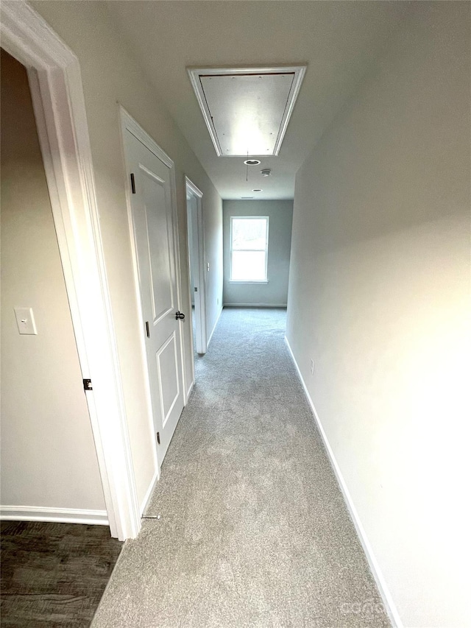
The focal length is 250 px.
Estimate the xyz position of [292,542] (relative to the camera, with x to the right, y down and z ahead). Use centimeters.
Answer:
(30, 120, 132)

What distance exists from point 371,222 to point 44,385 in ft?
5.86

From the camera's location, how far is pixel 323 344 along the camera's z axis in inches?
80.7

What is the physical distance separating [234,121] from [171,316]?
1.49 m

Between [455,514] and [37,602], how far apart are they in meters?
1.71

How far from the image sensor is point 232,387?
2.77 metres

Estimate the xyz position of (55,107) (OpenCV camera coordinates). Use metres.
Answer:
(-0.59, -0.67, 0.82)

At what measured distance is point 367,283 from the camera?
1310 millimetres

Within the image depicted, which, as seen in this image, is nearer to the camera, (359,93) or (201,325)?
(359,93)

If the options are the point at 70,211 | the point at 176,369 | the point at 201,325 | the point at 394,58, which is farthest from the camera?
the point at 201,325

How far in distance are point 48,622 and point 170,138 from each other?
267cm

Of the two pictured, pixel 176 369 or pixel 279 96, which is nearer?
pixel 279 96

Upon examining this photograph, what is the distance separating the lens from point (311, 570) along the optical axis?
3.94 ft

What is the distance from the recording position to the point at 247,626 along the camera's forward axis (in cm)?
102

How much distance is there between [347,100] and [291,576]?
2.65 metres

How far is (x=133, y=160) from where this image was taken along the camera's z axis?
1.27m

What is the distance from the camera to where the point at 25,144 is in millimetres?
923

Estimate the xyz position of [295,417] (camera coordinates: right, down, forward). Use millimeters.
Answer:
(547, 946, 2279)

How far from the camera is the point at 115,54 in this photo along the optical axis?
3.52 ft

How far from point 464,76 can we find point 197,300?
2.94 metres

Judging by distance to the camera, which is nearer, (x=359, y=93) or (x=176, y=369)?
(x=359, y=93)

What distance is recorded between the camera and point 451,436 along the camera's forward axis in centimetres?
77

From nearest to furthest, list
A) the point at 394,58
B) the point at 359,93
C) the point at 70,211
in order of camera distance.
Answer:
1. the point at 70,211
2. the point at 394,58
3. the point at 359,93
